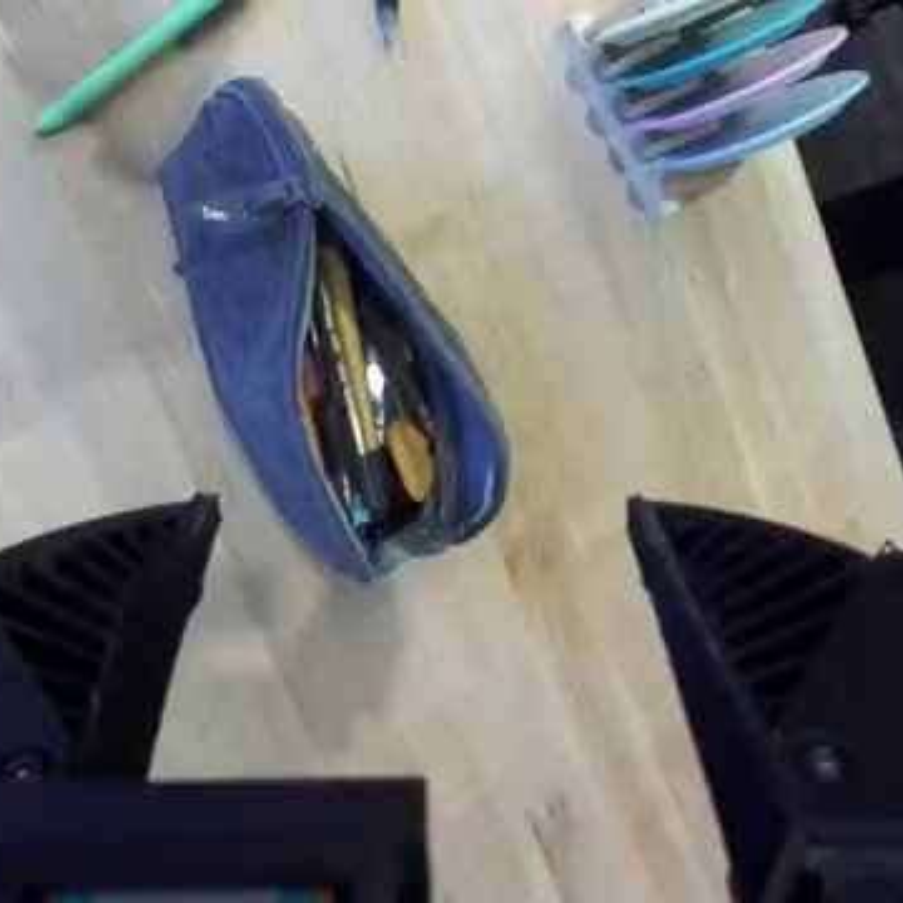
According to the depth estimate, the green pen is 41.7 cm from the camera.
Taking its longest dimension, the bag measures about 23.1 cm.
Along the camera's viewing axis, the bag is 43.2 cm out.
